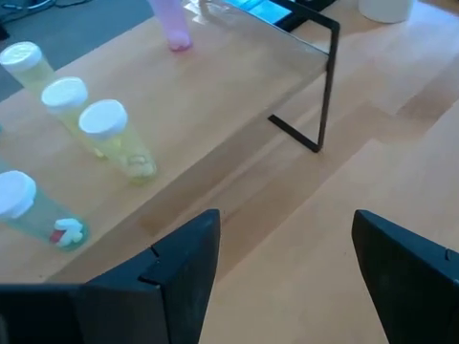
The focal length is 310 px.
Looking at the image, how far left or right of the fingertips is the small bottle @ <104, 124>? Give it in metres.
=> Left by 0.100m
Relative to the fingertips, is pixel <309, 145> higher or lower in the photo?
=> Higher
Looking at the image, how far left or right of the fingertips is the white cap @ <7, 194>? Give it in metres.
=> Left by 0.142m
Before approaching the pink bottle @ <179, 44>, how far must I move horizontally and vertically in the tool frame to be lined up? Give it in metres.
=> Left by 0.088m, up by 0.073m
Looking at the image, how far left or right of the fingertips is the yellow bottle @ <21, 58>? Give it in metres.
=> Left by 0.182m
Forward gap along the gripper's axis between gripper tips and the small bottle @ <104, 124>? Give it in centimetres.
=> 8.2cm
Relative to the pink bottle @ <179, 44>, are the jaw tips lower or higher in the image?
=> Lower
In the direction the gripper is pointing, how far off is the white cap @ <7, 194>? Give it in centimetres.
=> 5.1cm
